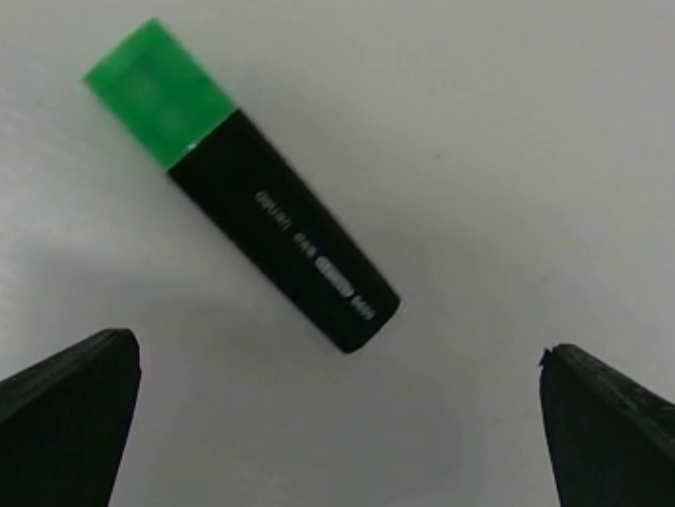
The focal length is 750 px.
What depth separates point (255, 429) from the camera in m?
0.220

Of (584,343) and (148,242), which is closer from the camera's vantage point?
(148,242)

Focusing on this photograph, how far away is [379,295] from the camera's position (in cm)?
21.9

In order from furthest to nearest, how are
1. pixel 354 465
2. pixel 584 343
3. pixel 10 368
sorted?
1. pixel 584 343
2. pixel 354 465
3. pixel 10 368

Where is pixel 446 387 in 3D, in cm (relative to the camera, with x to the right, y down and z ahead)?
(3.5, 4.2, 23.5)

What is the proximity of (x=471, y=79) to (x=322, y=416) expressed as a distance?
0.378 ft

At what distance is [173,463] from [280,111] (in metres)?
0.106

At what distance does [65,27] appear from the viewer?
0.208 meters

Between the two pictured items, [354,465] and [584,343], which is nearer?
[354,465]

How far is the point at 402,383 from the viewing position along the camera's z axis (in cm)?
23.1

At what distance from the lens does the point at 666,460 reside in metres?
0.086

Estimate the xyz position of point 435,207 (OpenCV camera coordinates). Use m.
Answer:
(0.031, -0.014, 0.235)

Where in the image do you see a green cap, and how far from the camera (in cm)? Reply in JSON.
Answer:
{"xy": [161, 94], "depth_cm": 19.8}

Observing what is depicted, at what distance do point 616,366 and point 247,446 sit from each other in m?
0.127

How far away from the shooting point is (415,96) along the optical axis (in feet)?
0.767

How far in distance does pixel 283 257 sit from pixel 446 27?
0.091 metres

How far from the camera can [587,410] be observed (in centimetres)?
11.6

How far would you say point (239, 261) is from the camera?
21.9cm
